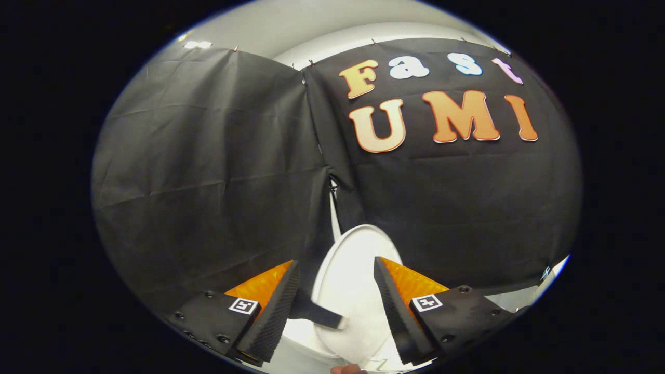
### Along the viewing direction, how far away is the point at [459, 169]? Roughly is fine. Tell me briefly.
722 millimetres or so.

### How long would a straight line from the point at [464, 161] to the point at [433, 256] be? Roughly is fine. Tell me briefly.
It's about 698 millimetres.

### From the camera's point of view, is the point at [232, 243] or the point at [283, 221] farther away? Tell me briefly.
Farther: the point at [283, 221]

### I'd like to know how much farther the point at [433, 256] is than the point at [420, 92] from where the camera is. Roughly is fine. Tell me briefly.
I'd say 201 millimetres.

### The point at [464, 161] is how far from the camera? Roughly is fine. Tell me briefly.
The camera is 693 millimetres from the point at [464, 161].

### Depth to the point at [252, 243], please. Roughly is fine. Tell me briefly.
Roughly 685 millimetres.

